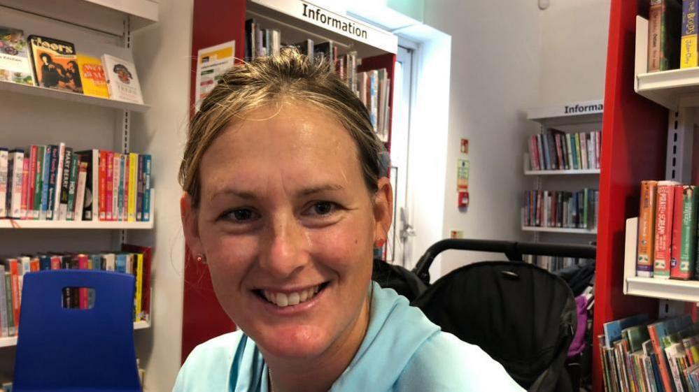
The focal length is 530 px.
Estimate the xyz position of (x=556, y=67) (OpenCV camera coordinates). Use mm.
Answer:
(1793, -1114, 4559)

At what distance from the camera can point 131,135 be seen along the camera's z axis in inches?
104

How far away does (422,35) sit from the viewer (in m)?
3.76

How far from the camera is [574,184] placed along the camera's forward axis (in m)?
4.36

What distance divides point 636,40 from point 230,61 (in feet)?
4.73

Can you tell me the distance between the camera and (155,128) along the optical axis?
8.25 feet

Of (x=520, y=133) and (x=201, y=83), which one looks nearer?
(x=201, y=83)

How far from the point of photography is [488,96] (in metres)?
4.11

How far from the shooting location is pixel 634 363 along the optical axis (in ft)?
4.58

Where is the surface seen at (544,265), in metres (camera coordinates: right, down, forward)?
(1.50, 0.54, 4.07)

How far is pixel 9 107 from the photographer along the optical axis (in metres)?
2.30

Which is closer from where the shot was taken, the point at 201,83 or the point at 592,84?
the point at 201,83

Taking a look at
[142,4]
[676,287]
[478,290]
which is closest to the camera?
[676,287]

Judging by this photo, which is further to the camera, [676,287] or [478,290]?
[478,290]

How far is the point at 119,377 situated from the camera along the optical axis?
1983 millimetres

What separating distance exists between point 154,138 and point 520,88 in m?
3.15

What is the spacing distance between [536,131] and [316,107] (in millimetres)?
4195

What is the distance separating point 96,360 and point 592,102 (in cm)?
363

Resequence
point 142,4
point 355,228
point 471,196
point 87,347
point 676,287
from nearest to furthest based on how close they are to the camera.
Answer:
point 355,228 → point 676,287 → point 87,347 → point 142,4 → point 471,196

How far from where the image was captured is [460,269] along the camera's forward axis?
166 cm

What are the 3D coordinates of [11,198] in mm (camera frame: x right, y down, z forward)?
(-1312, 11, 2045)

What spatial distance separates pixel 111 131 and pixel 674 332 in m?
2.52

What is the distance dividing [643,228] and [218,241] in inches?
47.7
